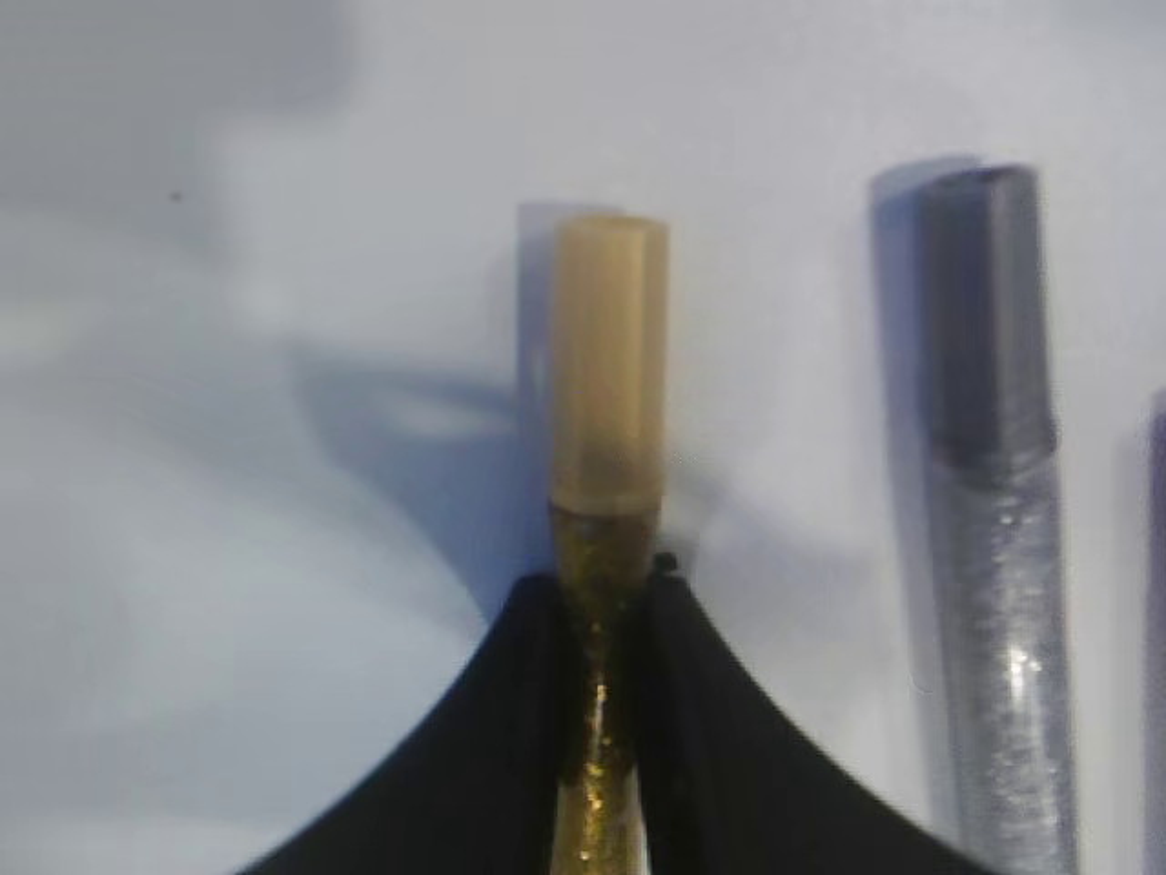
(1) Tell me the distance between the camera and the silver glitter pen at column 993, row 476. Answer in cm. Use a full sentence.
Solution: The distance between the lens and the silver glitter pen at column 993, row 476 is 11.5 centimeters.
